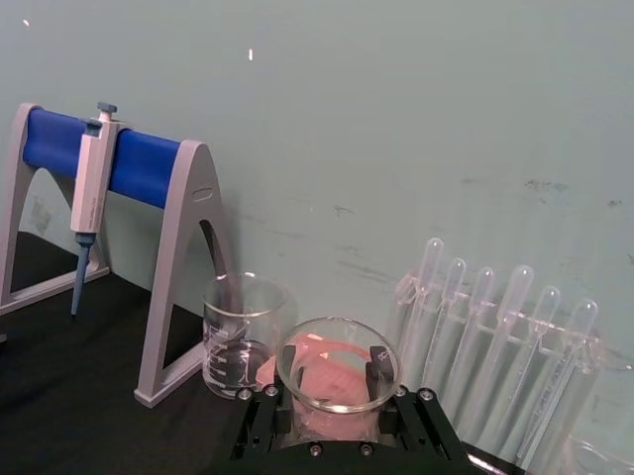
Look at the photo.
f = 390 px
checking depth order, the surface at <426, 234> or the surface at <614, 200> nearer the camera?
The surface at <614, 200>
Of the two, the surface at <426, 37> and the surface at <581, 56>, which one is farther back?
The surface at <426, 37>
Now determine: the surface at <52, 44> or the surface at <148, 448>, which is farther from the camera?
The surface at <52, 44>
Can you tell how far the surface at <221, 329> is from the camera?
40 centimeters
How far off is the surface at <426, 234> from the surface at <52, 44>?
60 centimeters
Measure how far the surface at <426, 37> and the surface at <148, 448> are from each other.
45 centimeters
